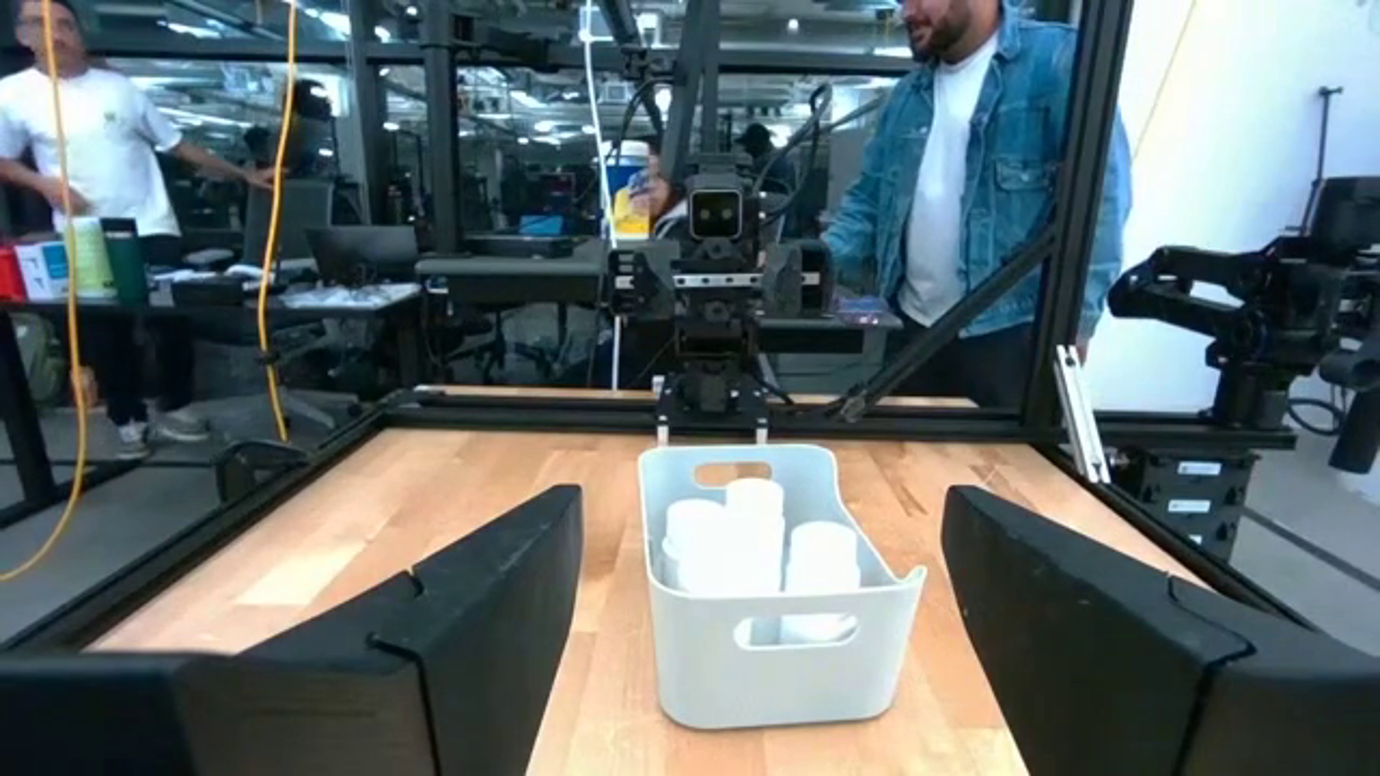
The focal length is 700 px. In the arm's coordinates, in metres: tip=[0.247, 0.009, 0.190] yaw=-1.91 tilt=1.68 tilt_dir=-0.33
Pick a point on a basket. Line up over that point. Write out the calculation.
Basket: pixel (729, 682)
Spot straight below the gripper: below the picture
Error right in the picture ≈ 0.011 m
Error up in the picture ≈ 0.195 m
Picture right, in the arm's axes = (cos(yaw), sin(yaw)) = (cos(-1.91), sin(-1.91)) = (-0.333, -0.943)
Picture up, in the arm's axes = (-sin(yaw), cos(yaw)) = (0.943, -0.333)
Move = error right × picture right + error up × picture up = 0.011 × (-0.333, -0.943) + 0.195 × (0.943, -0.333) = (0.180, -0.075) m
New position = tip + move = (0.247, 0.009) + (0.180, -0.075) = (0.427, -0.066) m
Distance to move = √(0.180² + (-0.075)²) = 0.195 m
Lined up before the move (within 0.02 m)? 0.195 ≥ 0.02, so no
